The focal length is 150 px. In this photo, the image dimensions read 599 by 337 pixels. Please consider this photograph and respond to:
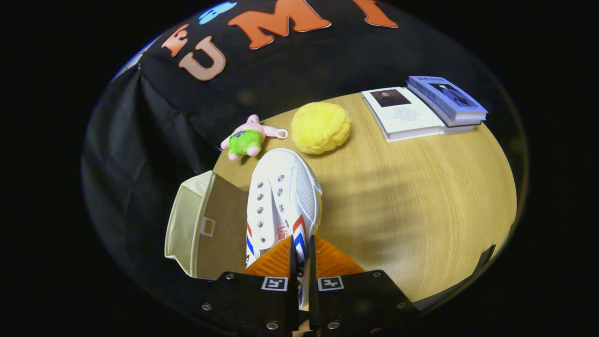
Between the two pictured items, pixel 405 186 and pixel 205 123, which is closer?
pixel 405 186

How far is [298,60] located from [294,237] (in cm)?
68.8

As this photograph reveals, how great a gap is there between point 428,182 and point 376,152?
0.493 ft

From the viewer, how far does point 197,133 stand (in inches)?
34.48

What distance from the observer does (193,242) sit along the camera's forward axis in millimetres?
187

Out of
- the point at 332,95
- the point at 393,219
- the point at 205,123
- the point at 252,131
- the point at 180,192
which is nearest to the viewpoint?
the point at 393,219

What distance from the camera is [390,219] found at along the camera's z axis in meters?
0.248

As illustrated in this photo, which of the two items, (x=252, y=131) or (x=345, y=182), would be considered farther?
(x=252, y=131)

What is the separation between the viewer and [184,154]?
813 mm

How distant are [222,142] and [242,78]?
402 millimetres

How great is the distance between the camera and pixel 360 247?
0.245 metres

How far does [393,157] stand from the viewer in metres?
0.308

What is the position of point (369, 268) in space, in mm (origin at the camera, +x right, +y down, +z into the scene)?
(121, 198, 213)

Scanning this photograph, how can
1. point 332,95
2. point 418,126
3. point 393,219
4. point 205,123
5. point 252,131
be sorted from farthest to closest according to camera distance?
point 205,123 → point 332,95 → point 252,131 → point 418,126 → point 393,219

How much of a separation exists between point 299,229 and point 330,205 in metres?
0.199

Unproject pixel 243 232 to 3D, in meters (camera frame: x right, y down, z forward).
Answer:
(-0.141, 0.155, 0.312)

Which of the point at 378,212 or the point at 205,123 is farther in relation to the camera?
the point at 205,123

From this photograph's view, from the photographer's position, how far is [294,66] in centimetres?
49.0

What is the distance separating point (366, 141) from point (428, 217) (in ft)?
0.849

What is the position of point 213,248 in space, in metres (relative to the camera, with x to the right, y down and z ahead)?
(-0.171, 0.160, 0.219)

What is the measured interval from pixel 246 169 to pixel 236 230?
27.3 cm

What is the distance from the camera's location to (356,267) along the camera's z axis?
8.1 centimetres

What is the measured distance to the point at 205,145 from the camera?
37.54 inches
